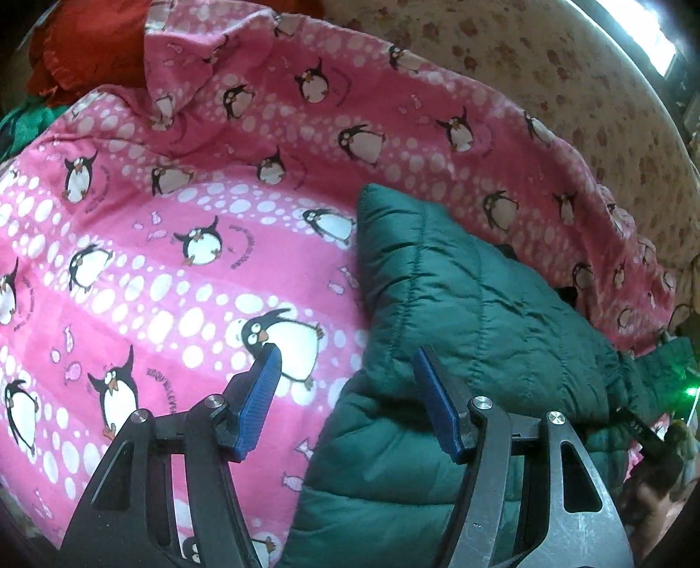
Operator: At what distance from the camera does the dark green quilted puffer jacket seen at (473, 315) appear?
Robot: 14.8 cm
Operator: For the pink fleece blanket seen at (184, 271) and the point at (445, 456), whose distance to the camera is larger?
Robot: The pink fleece blanket seen at (184, 271)
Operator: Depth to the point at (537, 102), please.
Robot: 23.4 cm
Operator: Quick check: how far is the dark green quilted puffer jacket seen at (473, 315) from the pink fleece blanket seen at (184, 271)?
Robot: 20.2 cm
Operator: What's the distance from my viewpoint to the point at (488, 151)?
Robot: 26.1 cm
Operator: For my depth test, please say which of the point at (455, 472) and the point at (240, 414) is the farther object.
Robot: The point at (455, 472)
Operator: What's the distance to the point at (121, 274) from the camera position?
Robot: 15.8 cm
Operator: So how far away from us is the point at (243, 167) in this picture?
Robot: 27.7 cm
